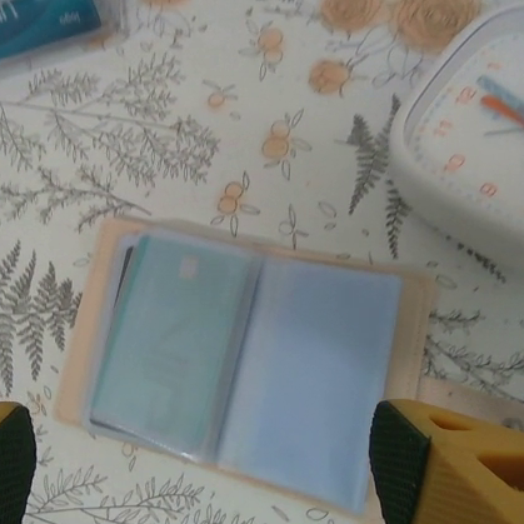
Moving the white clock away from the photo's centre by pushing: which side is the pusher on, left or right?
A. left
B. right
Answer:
A. left
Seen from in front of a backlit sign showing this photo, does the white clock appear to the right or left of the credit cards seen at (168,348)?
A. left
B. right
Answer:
B. right
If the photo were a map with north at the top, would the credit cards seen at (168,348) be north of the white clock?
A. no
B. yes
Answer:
A. no
